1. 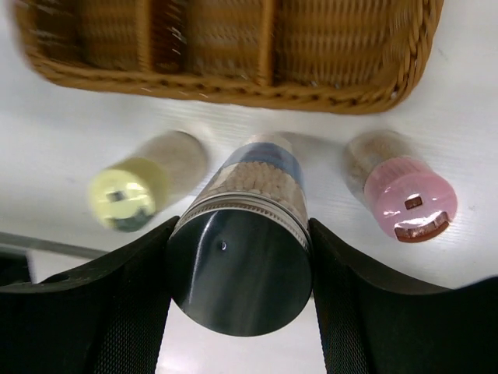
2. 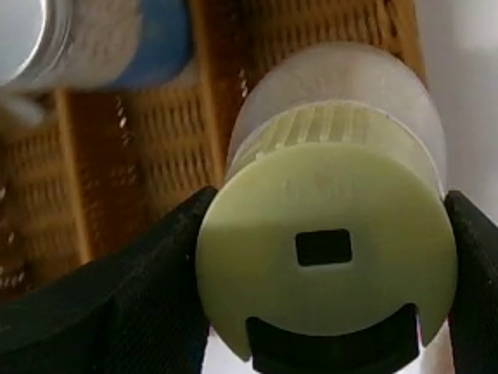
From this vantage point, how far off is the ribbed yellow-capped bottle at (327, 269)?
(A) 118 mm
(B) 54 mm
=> (A)
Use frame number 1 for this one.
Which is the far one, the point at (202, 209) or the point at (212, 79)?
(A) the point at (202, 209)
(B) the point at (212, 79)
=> (B)
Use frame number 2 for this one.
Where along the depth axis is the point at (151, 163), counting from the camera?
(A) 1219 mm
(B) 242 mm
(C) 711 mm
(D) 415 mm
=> (D)
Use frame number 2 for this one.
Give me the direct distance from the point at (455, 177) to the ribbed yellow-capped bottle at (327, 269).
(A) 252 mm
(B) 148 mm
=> (A)
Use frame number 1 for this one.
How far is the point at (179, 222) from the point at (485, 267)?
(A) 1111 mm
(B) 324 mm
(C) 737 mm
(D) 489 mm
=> (B)
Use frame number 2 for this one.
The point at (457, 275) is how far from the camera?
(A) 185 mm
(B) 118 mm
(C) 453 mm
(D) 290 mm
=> (B)
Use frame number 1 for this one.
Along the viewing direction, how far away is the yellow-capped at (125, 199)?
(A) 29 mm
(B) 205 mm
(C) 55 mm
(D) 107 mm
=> (B)
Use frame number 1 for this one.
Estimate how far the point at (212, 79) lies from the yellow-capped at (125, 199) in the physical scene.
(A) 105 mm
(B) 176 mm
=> (A)
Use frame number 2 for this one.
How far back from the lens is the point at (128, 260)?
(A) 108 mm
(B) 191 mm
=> (A)
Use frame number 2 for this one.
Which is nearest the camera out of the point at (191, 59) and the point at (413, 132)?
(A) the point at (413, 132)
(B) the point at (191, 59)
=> (A)
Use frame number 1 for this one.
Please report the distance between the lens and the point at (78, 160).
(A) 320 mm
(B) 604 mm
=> (A)
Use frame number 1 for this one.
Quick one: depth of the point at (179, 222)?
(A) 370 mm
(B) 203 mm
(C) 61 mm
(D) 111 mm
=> (D)
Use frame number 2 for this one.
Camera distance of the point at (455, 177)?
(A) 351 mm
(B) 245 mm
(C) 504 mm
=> (A)
